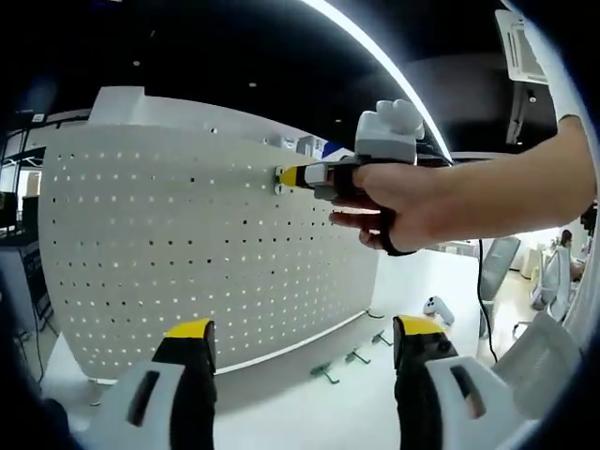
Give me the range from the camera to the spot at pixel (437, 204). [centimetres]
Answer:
12.6 cm
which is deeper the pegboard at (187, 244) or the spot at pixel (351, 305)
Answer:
the spot at pixel (351, 305)
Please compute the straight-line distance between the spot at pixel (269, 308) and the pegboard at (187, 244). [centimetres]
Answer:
17.2 cm
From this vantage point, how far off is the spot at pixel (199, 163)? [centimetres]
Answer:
21.5 cm
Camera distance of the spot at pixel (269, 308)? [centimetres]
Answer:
31.1 cm
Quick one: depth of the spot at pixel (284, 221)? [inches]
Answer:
12.2 in
